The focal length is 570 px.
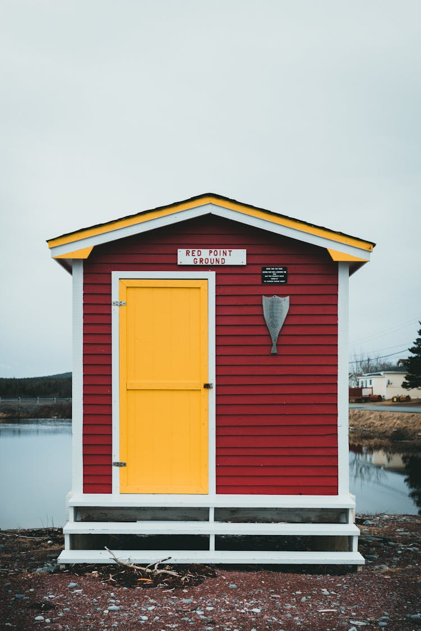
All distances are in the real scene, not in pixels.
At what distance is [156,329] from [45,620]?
2.94 m

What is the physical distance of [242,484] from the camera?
6.10 meters

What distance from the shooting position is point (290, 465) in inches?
241

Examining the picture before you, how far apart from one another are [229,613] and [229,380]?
2334 millimetres

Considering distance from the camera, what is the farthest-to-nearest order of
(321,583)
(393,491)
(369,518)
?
(393,491), (369,518), (321,583)

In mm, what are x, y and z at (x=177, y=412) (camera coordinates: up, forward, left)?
(-1058, 6160, 358)

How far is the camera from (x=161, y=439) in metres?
6.14

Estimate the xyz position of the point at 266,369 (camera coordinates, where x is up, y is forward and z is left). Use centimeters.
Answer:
(-59, 621, -61)

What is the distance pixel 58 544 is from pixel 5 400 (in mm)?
51719

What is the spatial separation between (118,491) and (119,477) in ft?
0.48

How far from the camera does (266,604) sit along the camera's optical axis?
484 cm

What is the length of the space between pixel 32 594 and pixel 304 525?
2.75 metres

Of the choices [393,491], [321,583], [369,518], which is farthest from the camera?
[393,491]

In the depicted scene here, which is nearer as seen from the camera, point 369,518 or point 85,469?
point 85,469

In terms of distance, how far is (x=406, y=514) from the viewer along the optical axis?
11.9 meters

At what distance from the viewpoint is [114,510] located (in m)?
6.02

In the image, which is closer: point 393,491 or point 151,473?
point 151,473

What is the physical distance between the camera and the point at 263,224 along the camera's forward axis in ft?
20.3

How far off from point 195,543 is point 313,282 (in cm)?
343

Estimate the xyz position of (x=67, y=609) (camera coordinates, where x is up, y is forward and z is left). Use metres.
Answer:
(-2.44, 4.68, 1.19)

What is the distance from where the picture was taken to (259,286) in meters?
6.26

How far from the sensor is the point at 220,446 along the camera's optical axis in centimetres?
613
